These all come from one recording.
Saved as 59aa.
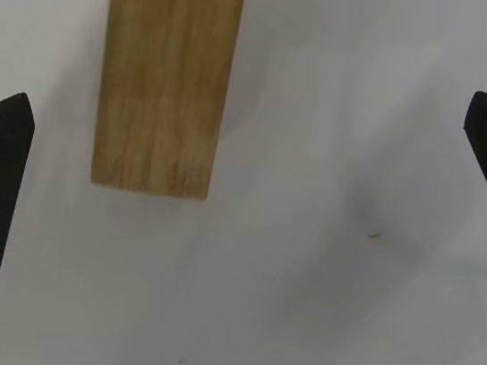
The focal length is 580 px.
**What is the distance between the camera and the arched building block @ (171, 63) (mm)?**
127

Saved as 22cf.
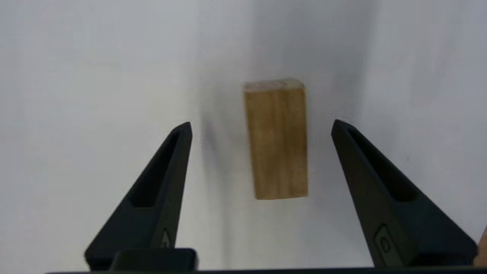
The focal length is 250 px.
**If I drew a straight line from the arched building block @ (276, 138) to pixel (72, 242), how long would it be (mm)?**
182

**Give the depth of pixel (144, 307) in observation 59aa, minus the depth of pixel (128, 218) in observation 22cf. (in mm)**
122

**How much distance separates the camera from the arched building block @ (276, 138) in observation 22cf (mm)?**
111

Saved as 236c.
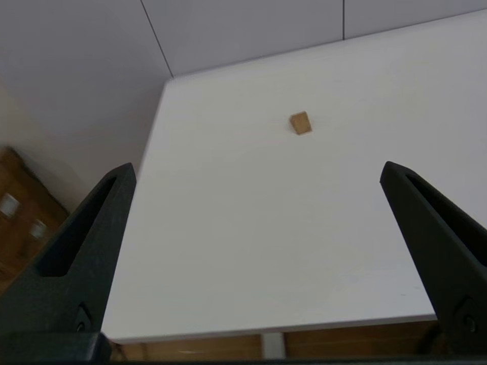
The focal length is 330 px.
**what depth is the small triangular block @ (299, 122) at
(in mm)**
539

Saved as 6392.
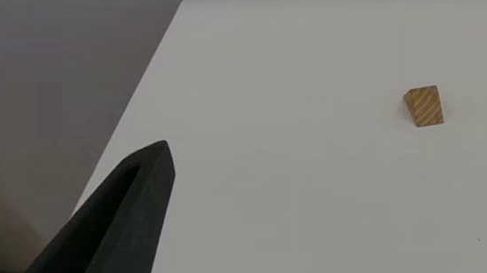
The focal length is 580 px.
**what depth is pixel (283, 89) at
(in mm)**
569

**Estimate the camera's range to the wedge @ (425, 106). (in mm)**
490

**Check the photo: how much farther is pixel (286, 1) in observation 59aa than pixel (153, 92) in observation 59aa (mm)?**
21

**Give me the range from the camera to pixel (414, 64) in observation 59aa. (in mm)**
161

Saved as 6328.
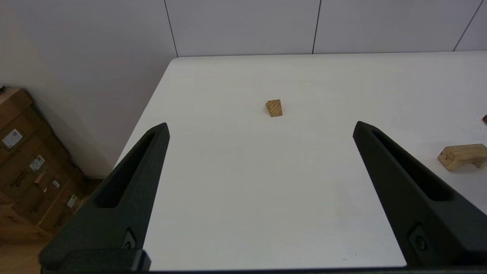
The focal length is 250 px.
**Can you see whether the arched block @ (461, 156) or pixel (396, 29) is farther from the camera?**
pixel (396, 29)

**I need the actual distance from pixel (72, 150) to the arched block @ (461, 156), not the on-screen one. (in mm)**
1372

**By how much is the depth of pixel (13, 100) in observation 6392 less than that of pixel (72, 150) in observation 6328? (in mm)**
149

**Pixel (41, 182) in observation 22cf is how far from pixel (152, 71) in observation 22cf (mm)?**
115

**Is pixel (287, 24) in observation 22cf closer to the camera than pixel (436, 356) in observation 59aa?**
Yes.

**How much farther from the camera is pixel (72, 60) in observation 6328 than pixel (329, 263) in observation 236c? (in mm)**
386

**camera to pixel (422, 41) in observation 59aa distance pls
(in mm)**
158

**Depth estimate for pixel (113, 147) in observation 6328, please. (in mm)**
1043

